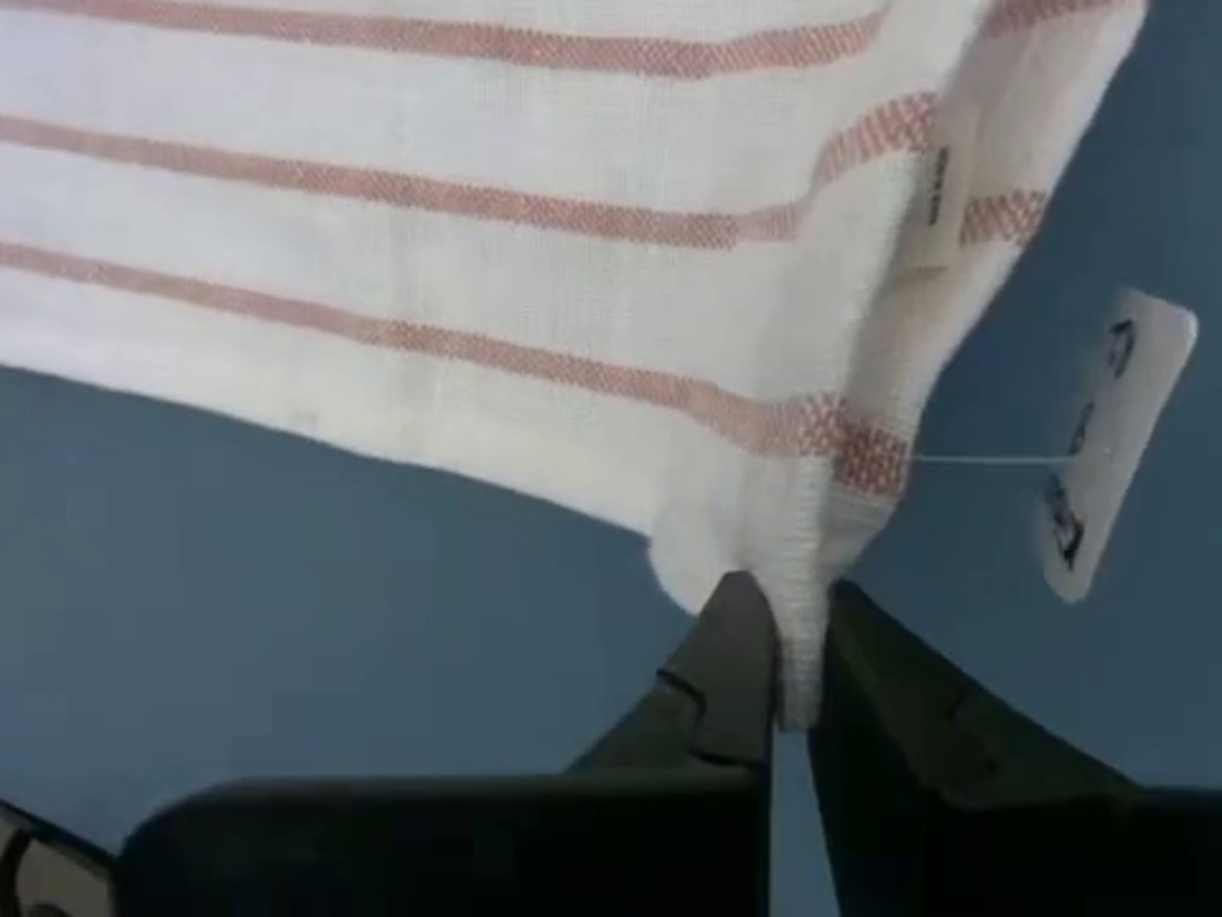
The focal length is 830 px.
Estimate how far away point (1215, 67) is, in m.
0.146
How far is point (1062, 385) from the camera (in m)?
0.165
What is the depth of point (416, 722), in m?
0.223
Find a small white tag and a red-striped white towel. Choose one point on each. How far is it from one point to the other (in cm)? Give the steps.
Small white tag: at (1151, 340), depth ≈ 15.1 cm
Red-striped white towel: at (482, 238), depth ≈ 17.8 cm
Offset across the image ≈ 13.3 cm
Depth offset = 17.8 − 15.1 = 2.7 cm
Distance = √(offset across the image² + depth offset²) = √(13.3² + 2.7²) = 13.6 cm
